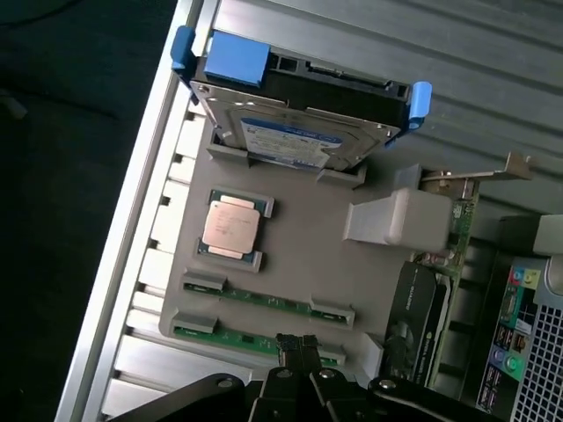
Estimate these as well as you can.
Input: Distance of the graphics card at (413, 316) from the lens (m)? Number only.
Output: 0.246
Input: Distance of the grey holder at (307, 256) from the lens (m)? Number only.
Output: 0.303
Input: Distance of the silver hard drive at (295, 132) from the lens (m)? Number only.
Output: 0.195
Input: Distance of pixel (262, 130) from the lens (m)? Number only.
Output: 0.207
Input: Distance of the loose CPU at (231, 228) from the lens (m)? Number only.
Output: 0.289
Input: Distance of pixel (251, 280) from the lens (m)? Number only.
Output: 0.301
